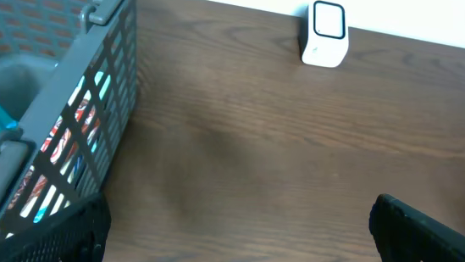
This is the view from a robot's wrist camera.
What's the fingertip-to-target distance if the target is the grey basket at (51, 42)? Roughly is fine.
439 mm

